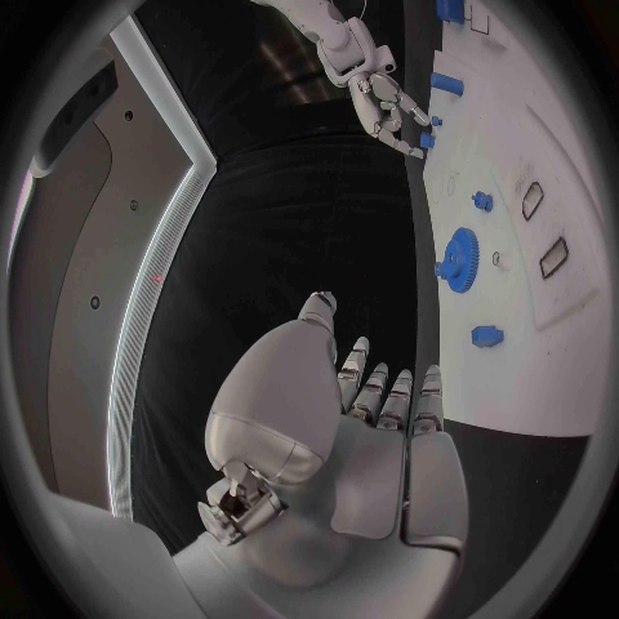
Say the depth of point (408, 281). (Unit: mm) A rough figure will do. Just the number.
529

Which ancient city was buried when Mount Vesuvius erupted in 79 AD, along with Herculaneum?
Pompeii

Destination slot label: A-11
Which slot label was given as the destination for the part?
The destination slot label is A-11.

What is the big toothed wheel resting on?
It is resting on the white surface on the right.

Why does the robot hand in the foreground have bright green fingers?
It doesn't; its fingers are silvery grey.

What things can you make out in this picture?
Two robot hands, a white work surface, several blue parts including a large gear, and a black floor or cloth.

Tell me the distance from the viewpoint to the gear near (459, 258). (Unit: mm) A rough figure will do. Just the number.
125

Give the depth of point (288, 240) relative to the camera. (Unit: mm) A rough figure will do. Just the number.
711

